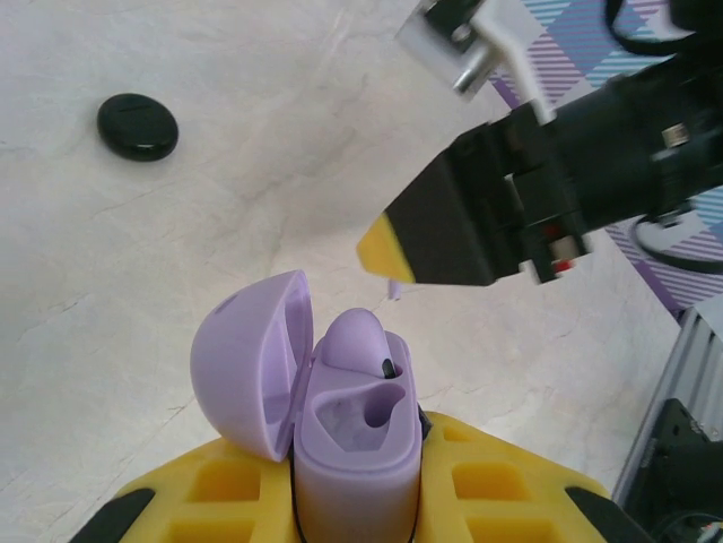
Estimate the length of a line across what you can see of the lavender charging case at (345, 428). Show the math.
Real size ≈ 4.5 cm
Edges: (235, 294), (415, 513)
Apparent size = √((415 − 235)² + (513 − 294)²) = 283 px
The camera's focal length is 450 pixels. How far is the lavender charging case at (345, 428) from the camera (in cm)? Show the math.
Distance from the camera = focal length × real size / apparent size = 450 × 4.5 / 283 = 7.2 cm
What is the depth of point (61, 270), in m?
0.241
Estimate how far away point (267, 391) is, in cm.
6.4
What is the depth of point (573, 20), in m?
0.603
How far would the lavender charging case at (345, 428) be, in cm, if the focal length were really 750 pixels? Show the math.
Distance from the camera = focal length × real size / apparent size = 750 × 4.5 / 283 = 11.9 cm
